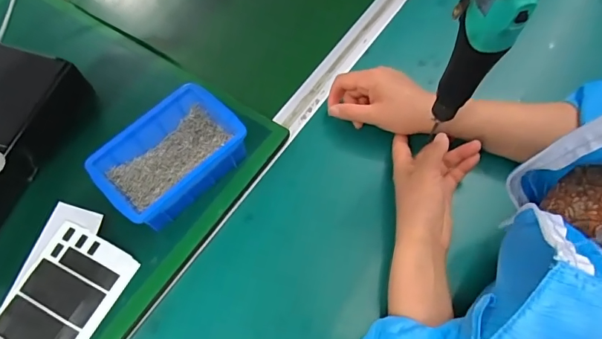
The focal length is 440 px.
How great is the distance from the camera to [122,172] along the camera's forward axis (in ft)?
1.56

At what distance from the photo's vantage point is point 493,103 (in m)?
0.47

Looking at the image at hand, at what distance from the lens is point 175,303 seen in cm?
45.0

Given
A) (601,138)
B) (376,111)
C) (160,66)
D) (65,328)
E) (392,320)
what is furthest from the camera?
(160,66)

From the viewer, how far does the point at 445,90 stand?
0.39m

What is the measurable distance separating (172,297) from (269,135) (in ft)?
0.68

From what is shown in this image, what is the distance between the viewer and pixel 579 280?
0.635 ft

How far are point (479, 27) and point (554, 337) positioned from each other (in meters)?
0.21

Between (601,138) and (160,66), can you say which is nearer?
(601,138)

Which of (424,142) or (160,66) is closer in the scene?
(424,142)

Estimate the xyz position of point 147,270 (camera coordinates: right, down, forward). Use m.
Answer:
(-0.157, 0.103, 0.449)

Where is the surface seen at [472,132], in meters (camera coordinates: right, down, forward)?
(0.188, -0.040, 0.482)

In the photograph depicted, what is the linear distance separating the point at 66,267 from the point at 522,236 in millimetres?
416

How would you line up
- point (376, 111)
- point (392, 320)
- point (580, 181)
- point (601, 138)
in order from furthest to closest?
1. point (376, 111)
2. point (392, 320)
3. point (580, 181)
4. point (601, 138)

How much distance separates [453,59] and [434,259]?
6.97 inches

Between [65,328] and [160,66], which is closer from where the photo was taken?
[65,328]

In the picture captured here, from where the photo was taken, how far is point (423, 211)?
40.3cm

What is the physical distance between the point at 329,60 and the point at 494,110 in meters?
0.22

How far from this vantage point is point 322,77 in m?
0.56

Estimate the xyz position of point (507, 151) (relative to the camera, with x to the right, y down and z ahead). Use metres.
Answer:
(0.228, -0.020, 0.485)

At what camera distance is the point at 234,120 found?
0.47 m

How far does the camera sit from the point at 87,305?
16.61 inches

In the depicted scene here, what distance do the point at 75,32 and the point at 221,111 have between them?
0.964ft
